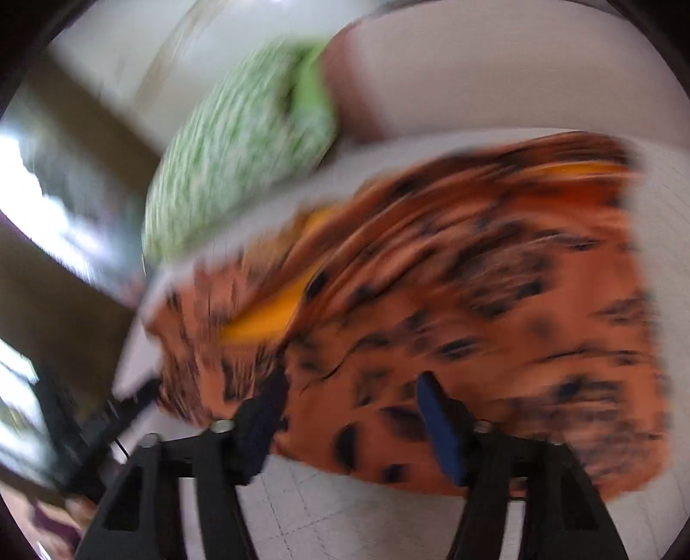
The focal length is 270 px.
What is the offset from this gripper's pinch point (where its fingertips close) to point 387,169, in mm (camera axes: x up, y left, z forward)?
(214, -50, 187)

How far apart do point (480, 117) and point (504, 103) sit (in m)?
0.046

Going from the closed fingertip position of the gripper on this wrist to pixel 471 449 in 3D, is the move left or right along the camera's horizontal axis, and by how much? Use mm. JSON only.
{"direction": "right", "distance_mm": 37}

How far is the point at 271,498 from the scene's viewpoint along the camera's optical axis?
179 mm

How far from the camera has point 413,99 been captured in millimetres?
294

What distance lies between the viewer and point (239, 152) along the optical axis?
1.068 ft

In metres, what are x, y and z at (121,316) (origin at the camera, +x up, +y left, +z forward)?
(-0.048, 0.850, 0.718)

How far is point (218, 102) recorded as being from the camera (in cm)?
31.9

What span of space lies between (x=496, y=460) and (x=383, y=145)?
0.425 metres

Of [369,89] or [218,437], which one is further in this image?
[369,89]

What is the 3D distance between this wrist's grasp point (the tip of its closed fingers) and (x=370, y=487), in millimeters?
96

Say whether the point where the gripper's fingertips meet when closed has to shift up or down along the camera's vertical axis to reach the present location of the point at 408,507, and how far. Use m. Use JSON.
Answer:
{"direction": "down", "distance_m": 0.099}

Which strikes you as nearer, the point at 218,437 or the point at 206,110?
the point at 218,437

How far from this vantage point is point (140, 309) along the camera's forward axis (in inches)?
31.30

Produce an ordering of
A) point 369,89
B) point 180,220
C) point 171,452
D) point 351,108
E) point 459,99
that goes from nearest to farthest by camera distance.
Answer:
point 171,452
point 459,99
point 369,89
point 351,108
point 180,220

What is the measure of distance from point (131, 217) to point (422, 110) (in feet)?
3.422

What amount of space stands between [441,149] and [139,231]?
1060 millimetres

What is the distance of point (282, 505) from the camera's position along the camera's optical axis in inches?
6.76

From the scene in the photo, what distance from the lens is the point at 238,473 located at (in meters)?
0.061

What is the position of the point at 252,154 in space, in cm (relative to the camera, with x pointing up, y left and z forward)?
(21.9, 14.1, 32.4)

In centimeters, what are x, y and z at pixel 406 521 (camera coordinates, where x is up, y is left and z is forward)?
(-14.4, -3.8, 12.9)

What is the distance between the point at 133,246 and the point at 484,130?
3.713ft

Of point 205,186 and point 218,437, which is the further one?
point 205,186

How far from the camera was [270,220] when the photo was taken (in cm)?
38.7

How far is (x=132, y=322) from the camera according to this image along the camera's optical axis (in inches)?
29.95

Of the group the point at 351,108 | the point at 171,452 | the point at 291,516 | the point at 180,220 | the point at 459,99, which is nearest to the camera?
the point at 171,452

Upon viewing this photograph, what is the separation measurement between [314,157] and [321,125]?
5.3cm
